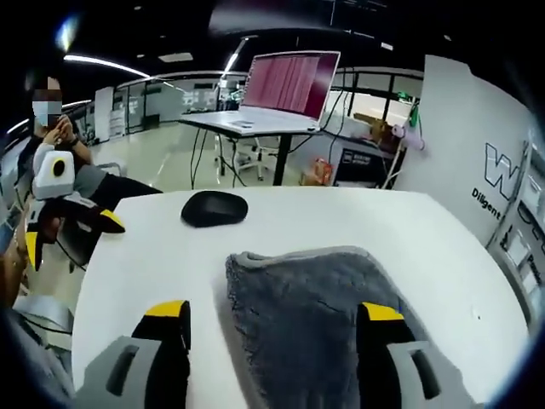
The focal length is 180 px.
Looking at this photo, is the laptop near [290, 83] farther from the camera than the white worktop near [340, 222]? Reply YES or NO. YES.
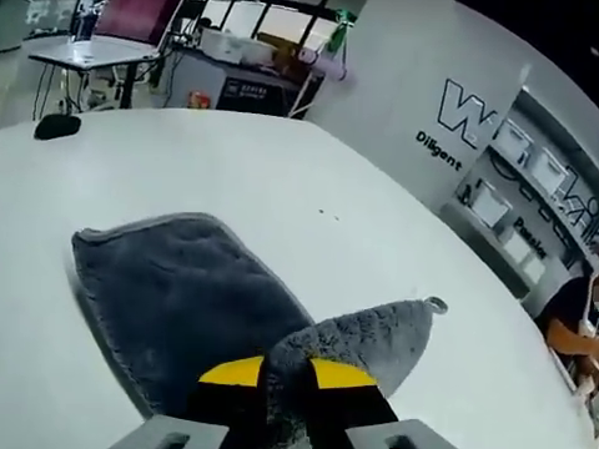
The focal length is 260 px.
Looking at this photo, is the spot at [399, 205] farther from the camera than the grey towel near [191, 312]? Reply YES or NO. YES.
